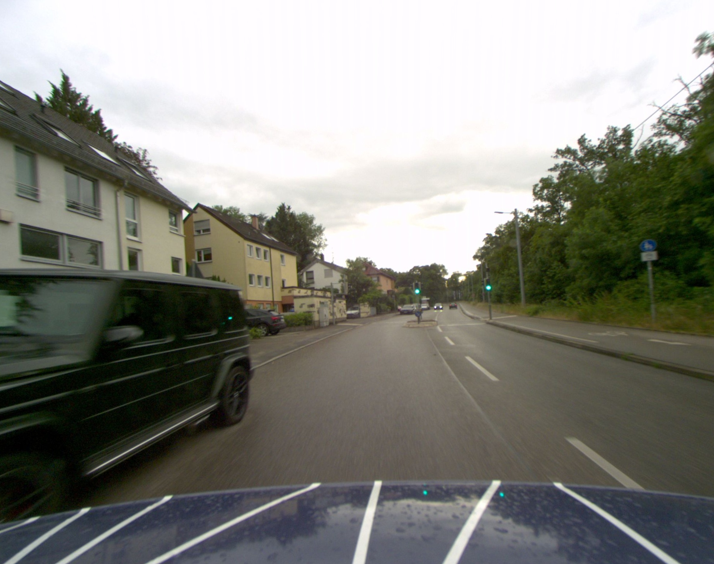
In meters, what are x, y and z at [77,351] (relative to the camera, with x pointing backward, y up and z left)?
(-2.69, -0.52, 2.04)

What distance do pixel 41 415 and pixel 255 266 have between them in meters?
31.5

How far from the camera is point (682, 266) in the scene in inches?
562

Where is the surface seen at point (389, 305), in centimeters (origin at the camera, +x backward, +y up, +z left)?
(-6022, -417, -581)

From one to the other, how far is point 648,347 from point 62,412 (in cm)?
1139

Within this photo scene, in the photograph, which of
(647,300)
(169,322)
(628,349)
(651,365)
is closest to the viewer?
(169,322)

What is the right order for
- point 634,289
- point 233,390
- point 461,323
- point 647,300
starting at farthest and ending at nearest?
point 461,323 → point 634,289 → point 647,300 → point 233,390

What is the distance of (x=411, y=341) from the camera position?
14824 mm

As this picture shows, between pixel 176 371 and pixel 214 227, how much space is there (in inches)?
1247

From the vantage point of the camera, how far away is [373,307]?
46.6 metres

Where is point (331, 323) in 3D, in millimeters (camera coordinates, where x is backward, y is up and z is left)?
(-28909, -3486, 1973)

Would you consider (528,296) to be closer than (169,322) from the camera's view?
No

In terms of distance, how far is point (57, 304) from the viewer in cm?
297

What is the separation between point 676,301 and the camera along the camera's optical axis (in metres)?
12.4

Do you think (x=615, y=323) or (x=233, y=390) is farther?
(x=615, y=323)

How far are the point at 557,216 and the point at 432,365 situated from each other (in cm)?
4580

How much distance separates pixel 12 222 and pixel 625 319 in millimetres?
22750

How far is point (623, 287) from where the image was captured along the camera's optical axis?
600 inches

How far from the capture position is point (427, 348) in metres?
12.4

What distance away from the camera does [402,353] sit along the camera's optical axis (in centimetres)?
1151

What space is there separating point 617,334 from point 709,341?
9.76 ft

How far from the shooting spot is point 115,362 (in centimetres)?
277

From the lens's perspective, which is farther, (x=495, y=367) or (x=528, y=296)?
(x=528, y=296)
